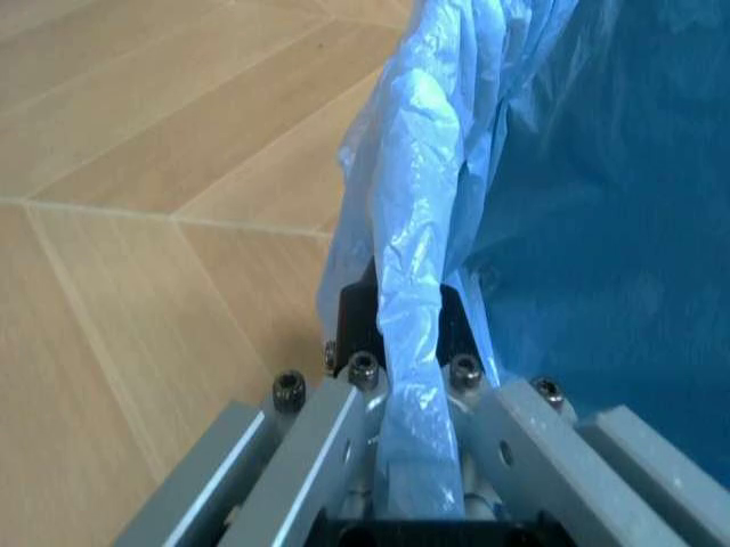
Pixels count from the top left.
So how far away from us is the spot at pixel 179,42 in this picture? approximately 67 cm
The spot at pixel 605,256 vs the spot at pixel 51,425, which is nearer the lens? the spot at pixel 605,256
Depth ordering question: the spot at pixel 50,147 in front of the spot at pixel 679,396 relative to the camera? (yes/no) no
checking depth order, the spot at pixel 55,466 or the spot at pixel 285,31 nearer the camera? the spot at pixel 55,466
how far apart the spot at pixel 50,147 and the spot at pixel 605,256 approximately 71 cm
